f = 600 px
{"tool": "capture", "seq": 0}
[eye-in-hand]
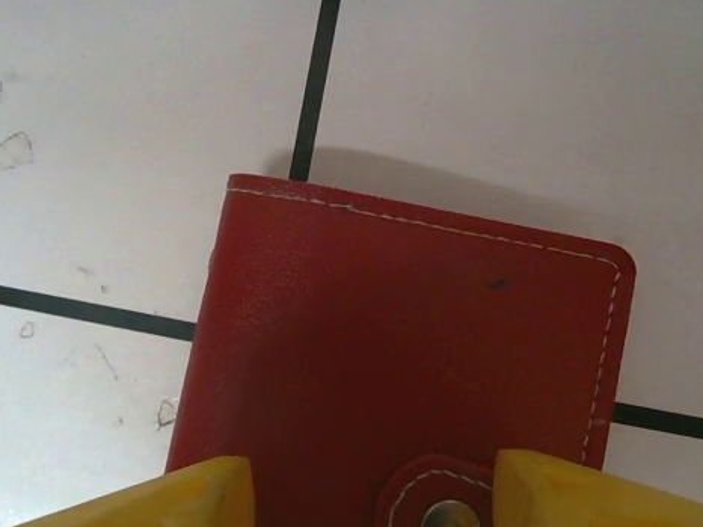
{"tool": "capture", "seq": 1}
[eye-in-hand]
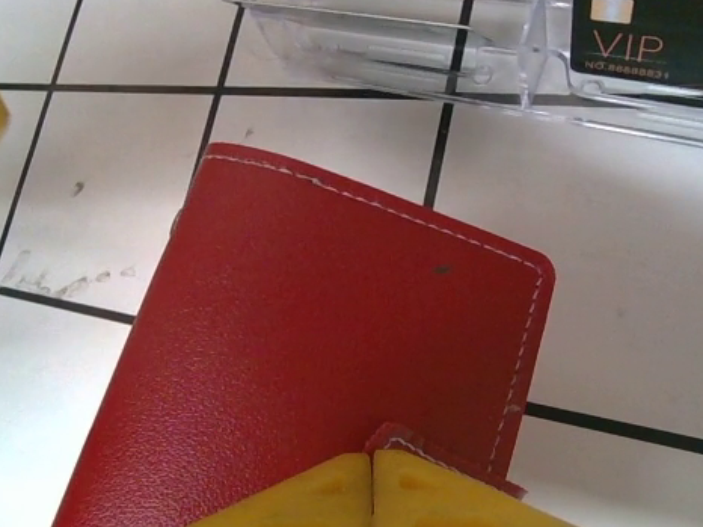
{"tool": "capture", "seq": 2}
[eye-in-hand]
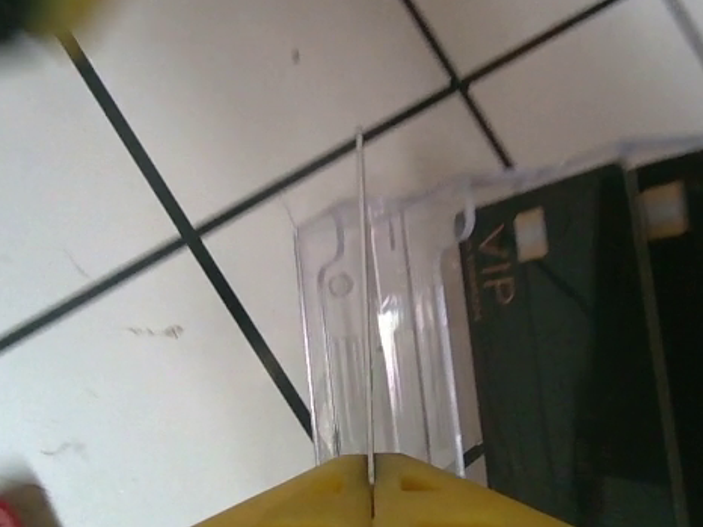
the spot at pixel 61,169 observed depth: 0.163 m.
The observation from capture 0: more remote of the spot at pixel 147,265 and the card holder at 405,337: The spot at pixel 147,265.
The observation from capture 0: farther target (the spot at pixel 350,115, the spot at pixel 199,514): The spot at pixel 350,115.
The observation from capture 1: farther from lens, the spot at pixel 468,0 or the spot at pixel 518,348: The spot at pixel 468,0.
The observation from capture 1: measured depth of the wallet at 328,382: 0.103 m.
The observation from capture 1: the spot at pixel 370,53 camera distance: 0.226 m.
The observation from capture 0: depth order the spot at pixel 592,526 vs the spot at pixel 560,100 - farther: The spot at pixel 560,100.
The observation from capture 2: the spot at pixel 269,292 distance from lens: 0.173 m.
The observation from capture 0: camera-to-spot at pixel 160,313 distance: 0.123 m.
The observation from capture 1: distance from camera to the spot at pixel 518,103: 0.199 m.
